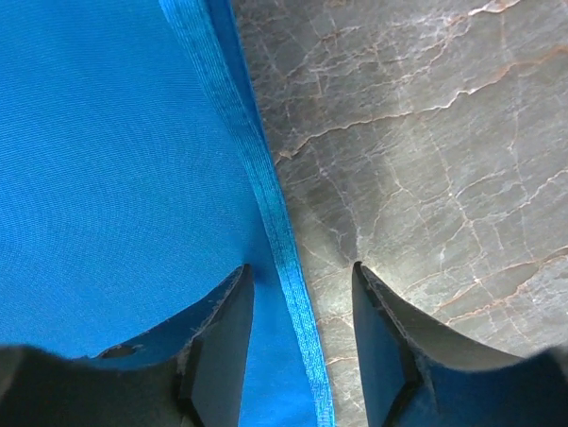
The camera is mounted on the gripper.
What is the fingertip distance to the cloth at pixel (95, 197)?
About 7.5 cm
